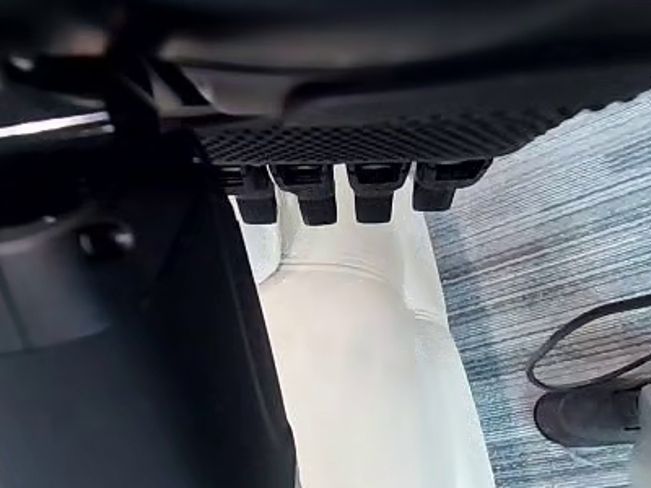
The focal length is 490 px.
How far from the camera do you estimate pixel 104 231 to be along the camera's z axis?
1.77 inches

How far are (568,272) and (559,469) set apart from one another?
22.2cm

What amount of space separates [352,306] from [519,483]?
1.229ft

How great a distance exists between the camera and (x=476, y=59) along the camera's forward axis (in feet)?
0.167

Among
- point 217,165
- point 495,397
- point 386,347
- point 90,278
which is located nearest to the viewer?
point 90,278

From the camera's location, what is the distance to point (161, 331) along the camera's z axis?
49 mm

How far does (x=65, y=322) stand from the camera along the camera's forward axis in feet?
0.140

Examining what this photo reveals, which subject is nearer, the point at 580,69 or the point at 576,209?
the point at 580,69

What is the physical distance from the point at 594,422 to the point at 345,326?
0.329 m

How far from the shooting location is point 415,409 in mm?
336

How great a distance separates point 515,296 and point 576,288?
0.219 ft

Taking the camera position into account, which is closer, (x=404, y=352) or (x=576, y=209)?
(x=404, y=352)

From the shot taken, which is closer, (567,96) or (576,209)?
(567,96)

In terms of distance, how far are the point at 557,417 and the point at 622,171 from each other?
0.295 meters

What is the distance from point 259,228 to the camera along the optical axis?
11.55 inches

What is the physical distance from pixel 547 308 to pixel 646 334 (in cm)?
10.0

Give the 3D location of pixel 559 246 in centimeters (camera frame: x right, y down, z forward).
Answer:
(27.9, 0.4, 58.8)

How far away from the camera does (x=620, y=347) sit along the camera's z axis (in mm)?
529

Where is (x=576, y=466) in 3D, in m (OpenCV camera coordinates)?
(0.274, 0.241, 0.514)

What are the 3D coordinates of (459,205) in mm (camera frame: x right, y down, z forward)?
(180, -50, 659)

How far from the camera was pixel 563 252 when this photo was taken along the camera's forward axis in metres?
0.584

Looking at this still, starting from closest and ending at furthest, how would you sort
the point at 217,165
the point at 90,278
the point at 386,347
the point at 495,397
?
the point at 90,278 → the point at 217,165 → the point at 386,347 → the point at 495,397

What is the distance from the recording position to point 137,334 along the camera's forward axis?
0.152 feet
